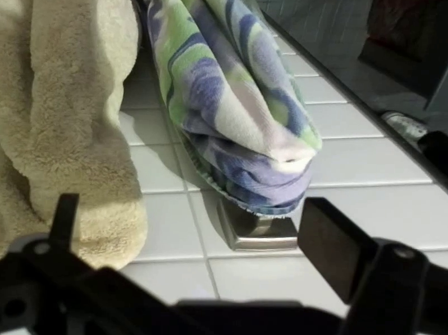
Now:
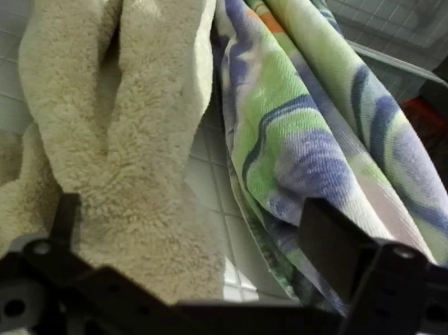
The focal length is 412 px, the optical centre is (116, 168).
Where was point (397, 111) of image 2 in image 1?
[254, 24]
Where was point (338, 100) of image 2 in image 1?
[224, 28]
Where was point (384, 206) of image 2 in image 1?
[247, 99]
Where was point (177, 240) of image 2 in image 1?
[87, 166]
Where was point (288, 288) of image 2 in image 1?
[209, 179]
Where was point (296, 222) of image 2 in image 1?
[201, 131]
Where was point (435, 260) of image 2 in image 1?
[280, 127]
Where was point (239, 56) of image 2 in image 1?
[154, 16]
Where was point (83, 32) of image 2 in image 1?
[5, 53]
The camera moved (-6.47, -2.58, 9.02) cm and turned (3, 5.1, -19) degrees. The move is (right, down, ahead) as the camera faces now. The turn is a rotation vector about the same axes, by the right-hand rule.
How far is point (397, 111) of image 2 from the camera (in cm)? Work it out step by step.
Match in image 1: (254, 24)
Lens distortion: small
Corrected for the turn = (254, 24) rotated by (-3, -5.1, 19) degrees = (247, 96)
Shift in x = 247 - 397 = -150 px
Pixels from centre = 247 - 116 = 131 px
Depth = (focal length × move right - pixels from centre × move ahead) / shift = (412 × (-6.47) - 131 × 9.02) / (-150) = (-2665.64 - 1181.62) / (-150) = -3847.26 / (-150) = 25.6 cm
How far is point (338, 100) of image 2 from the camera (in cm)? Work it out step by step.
Match in image 1: (224, 28)
Lens distortion: small
Corrected for the turn = (224, 28) rotated by (-3, -5.1, 19) degrees = (219, 89)
Shift in x = 219 - 338 = -119 px
Pixels from centre = 219 - 116 = 103 px
Depth = (focal length × move right - pixels from centre × move ahead) / shift = (412 × (-6.47) - 103 × 9.02) / (-119) = (-2665.64 - 929.06) / (-119) = -3594.7 / (-119) = 30.2 cm
